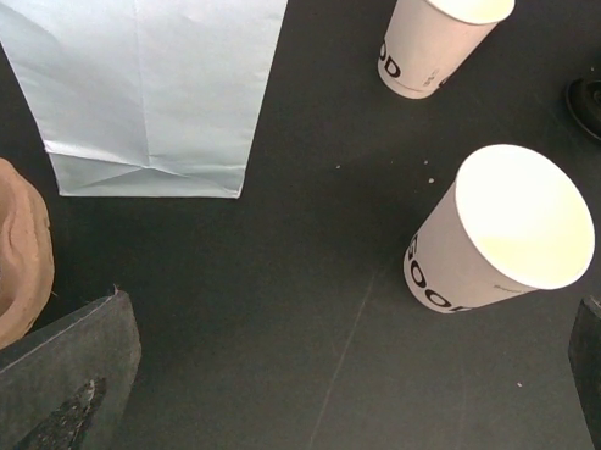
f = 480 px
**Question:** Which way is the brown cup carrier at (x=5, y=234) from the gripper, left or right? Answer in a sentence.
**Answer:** The brown cup carrier at (x=5, y=234) lies to the gripper's left.

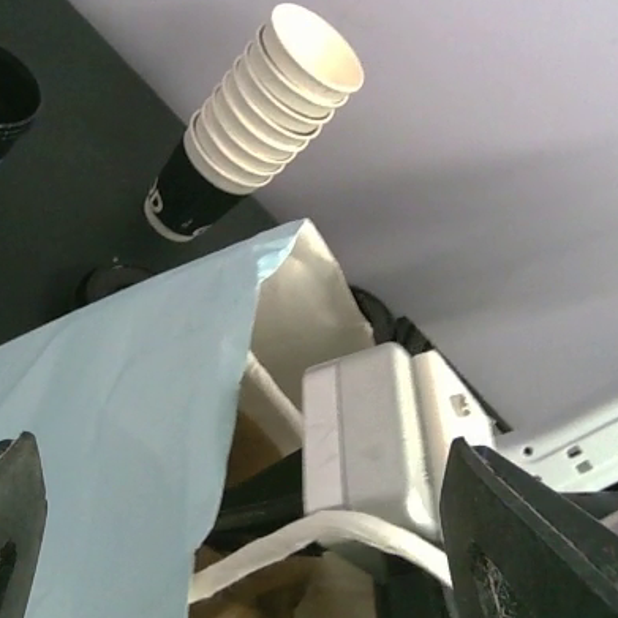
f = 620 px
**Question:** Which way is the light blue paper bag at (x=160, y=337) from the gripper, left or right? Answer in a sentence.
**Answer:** The light blue paper bag at (x=160, y=337) lies to the gripper's left.

